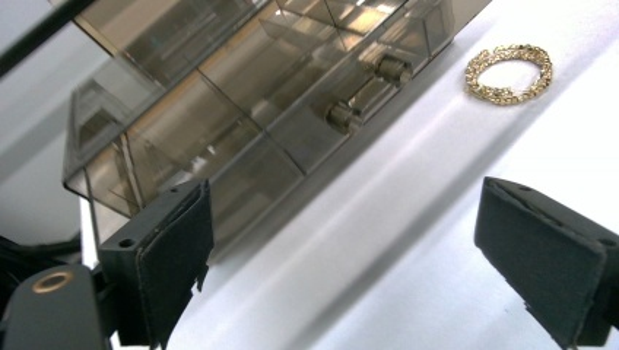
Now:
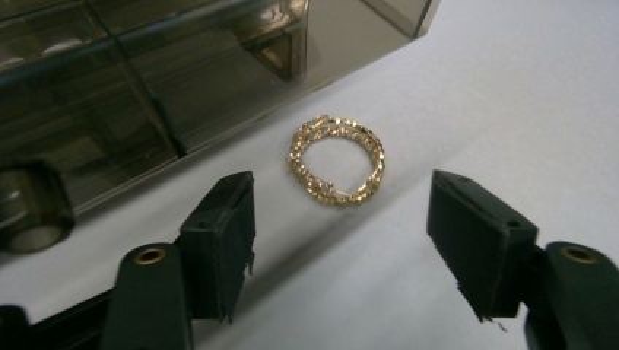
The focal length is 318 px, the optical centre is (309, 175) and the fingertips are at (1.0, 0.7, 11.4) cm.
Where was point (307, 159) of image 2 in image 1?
[482, 81]
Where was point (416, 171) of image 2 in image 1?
[585, 57]
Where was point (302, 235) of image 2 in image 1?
[498, 128]
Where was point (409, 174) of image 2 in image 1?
[578, 61]
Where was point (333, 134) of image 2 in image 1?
[496, 61]
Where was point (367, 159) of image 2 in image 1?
[533, 66]
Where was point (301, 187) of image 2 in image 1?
[484, 100]
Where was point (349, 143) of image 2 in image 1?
[513, 62]
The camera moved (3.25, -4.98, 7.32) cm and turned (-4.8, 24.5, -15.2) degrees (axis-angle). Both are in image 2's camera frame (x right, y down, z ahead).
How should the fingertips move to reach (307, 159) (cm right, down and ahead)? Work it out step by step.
In image 1: (482, 81)
Lens distortion: small
Corrected for the turn = (482, 81) rotated by (4.8, -24.5, 15.2) degrees = (354, 93)
Parallax in y = 93 - 159 = -66 px
Pixels from centre = 93 - 175 = -82 px
Depth = (focal length * move down - pixels from centre * move ahead) / parallax = (318 * (-4.98) - (-82) * 7.32) / (-66) = (-1583.64 - (-600.24)) / (-66) = -983.4 / (-66) = 14.9 cm
Right of the camera = (x - centre x) * depth / focal length = (307 - 309) * 14.9 / 318 = -0.1 cm
Down from the camera = (y - centre y) * depth / focal length = (159 - 175) * 14.9 / 318 = -0.7 cm
From the fingertips = (right, down, depth) - fingertips = (-0.1, -0.7, 14.9) - (1.0, 0.7, 11.4) = (-1.1, -1.4, 3.5) cm
Would the fingertips close on that exact spot? no
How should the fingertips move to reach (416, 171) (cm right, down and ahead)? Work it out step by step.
In image 1: (585, 57)
Lens distortion: small
Corrected for the turn = (585, 57) rotated by (4.8, -24.5, 15.2) degrees = (426, 103)
Parallax in y = 103 - 171 = -68 px
Pixels from centre = 103 - 175 = -72 px
Depth = (focal length * move down - pixels from centre * move ahead) / parallax = (318 * (-4.98) - (-72) * 7.32) / (-68) = (-1583.64 - (-527.04)) / (-68) = -1056.6 / (-68) = 15.5 cm
Right of the camera = (x - centre x) * depth / focal length = (416 - 309) * 15.5 / 318 = 5.2 cm
Down from the camera = (y - centre y) * depth / focal length = (171 - 175) * 15.5 / 318 = -0.2 cm
From the fingertips = (right, down, depth) - fingertips = (5.2, -0.2, 15.5) - (1.0, 0.7, 11.4) = (4.2, -0.9, 4.1) cm
Would the fingertips close on that exact spot? no
